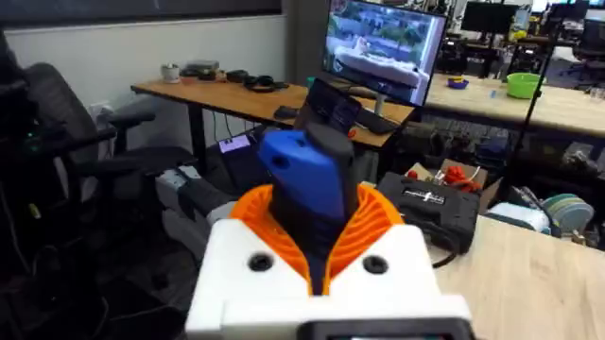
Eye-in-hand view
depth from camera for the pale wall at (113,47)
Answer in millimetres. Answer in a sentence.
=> The depth of the pale wall at (113,47) is 2132 millimetres.
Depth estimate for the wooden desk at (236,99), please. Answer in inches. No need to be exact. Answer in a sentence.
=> The range from the camera to the wooden desk at (236,99) is 77 inches.
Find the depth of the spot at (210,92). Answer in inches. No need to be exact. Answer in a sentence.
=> Measured from the camera, the spot at (210,92) is 82 inches away.
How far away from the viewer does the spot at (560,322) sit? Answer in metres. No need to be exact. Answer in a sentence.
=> The range from the camera to the spot at (560,322) is 0.58 metres.
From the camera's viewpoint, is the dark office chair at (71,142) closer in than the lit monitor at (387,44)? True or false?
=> true
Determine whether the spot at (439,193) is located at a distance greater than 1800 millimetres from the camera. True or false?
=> false
